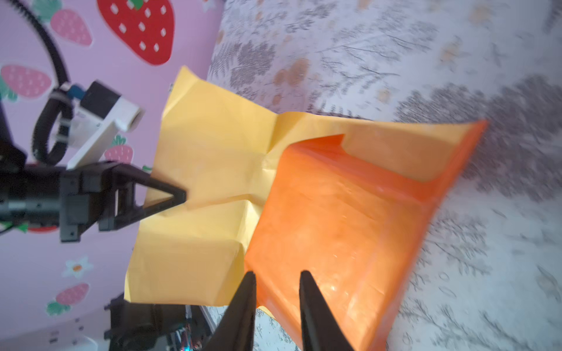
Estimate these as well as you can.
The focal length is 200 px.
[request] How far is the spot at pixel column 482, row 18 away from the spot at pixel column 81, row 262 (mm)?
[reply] 912 mm.
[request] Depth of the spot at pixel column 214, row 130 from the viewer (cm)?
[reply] 25.5 cm.
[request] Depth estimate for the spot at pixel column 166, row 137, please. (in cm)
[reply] 23.7 cm.
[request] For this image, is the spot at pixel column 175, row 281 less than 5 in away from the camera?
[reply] No.
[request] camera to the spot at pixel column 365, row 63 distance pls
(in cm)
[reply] 25.1 cm.
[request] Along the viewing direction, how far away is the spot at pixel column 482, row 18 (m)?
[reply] 0.179 m.
